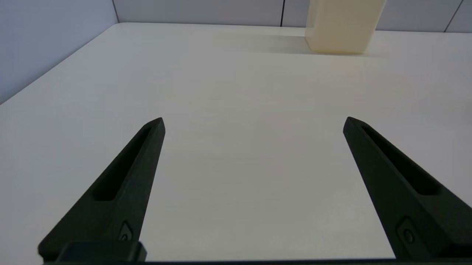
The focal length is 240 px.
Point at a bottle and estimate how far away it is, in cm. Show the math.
Position in the image: (341, 19)
Edge pixels: (306, 26), (375, 26)
Span in pixels = 375 − 306 = 69 px
Physical span ≈ 12.4 cm
Distance = focal length × physical span ÷ span in pixels = 240 × 12.4 ÷ 69 = 43.1 cm
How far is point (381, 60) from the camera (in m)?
0.447
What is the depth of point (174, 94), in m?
0.340
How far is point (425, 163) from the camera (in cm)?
24.9
